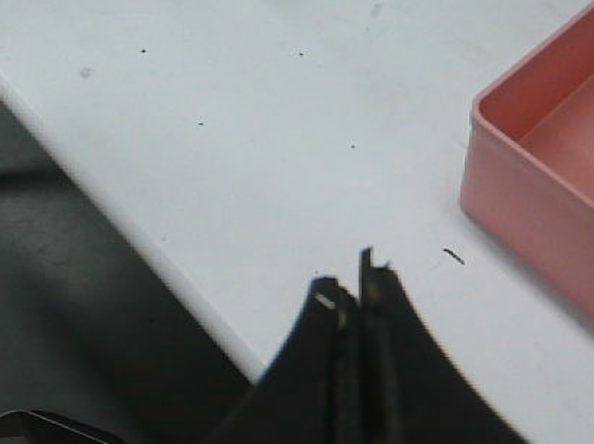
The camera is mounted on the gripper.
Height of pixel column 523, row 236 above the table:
3.1 centimeters
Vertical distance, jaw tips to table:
29.6 centimeters
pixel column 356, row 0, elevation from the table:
0.0 centimeters
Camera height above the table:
41.0 centimeters
